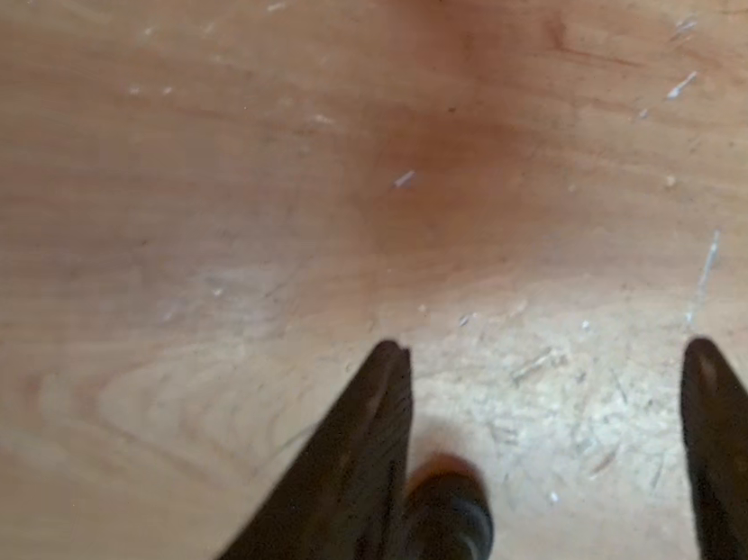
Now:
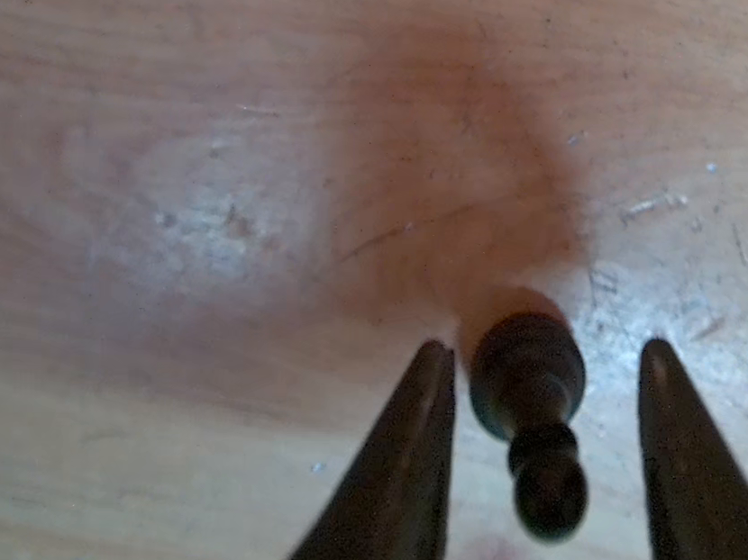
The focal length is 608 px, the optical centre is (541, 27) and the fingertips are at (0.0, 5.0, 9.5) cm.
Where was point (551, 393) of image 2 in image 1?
[459, 552]
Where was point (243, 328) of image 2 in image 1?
[196, 522]
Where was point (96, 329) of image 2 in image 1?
[72, 541]
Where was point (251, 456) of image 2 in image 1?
out of view
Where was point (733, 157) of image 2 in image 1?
[604, 313]
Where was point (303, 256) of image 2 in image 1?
[244, 453]
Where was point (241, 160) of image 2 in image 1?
[186, 380]
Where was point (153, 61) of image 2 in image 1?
[110, 310]
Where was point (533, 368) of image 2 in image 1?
[445, 529]
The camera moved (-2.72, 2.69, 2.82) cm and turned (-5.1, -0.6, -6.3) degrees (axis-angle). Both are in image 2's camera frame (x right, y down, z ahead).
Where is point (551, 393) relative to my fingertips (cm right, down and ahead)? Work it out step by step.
Same point in image 1: (459, 552)
Lens distortion: small
Without the rotation = (459, 552) rotated by (5.1, 0.6, 6.3) degrees = (420, 453)
Disparity in x = 420 − 551 = -131 px
Pixels from centre = 420 − 541 = -121 px
Depth = (focal length × move right − pixels from centre × move ahead) / disparity = (608 × (-2.72) − (-121) × 2.82) / (-131) = (-1653.76 − (-341.22)) / (-131) = -1312.54 / (-131) = 10.0 cm
Right of the camera ≈ 0.2 cm
Down from the camera ≈ 5.7 cm
Offset = (right, down, depth) − fingertips = (0.2, 5.7, 10.0) − (0.0, 5.0, 9.5) = (0.2, 0.7, 0.5) cm
Between the fingers? yes
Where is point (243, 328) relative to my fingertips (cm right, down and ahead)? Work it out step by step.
Same point in image 1: (196, 522)
Lens distortion: small, but non-square pixels can throw off triangulation
Depth ≈ 10.3 cm
Right of the camera ≈ -5.1 cm
Down from the camera ≈ 4.8 cm
Offset = (right, down, depth) − fingertips = (-5.1, 4.8, 10.3) − (0.0, 5.0, 9.5) = (-5.1, -0.2, 0.8) cm
Between the fingers? no
